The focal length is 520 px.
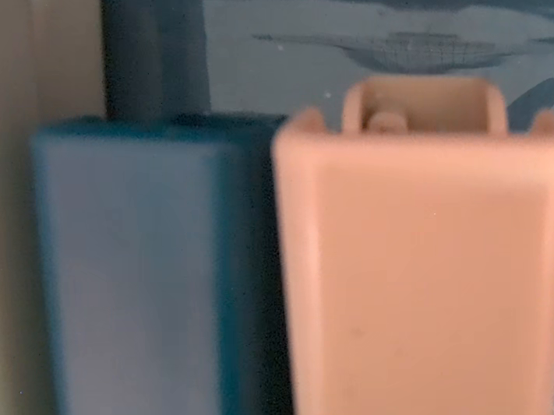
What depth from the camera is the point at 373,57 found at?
8.4 cm

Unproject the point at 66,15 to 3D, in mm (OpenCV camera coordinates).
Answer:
(-27, -25, 82)

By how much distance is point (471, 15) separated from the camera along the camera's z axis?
0.08m

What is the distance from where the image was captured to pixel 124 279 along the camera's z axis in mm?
68

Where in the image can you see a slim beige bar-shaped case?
(424,340)

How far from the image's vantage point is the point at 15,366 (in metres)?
0.08

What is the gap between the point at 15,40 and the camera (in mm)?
77

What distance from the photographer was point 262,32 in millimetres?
87

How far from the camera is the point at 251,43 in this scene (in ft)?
0.29

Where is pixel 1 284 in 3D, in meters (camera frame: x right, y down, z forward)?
(-0.033, 0.009, 0.078)

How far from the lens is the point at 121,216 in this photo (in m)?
0.07
